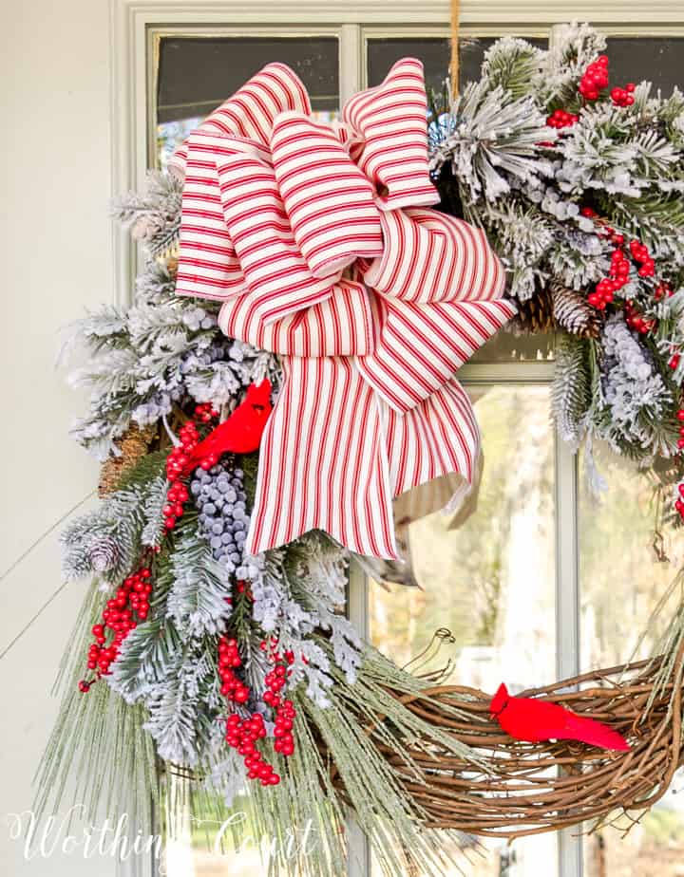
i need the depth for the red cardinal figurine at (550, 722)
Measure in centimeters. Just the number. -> 106.7
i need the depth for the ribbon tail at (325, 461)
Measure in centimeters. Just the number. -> 108.9
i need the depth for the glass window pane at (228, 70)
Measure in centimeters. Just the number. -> 120.1
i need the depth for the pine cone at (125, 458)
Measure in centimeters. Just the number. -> 111.2
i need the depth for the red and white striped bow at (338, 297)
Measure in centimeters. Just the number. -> 106.8
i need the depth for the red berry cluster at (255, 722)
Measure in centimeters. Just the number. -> 103.3
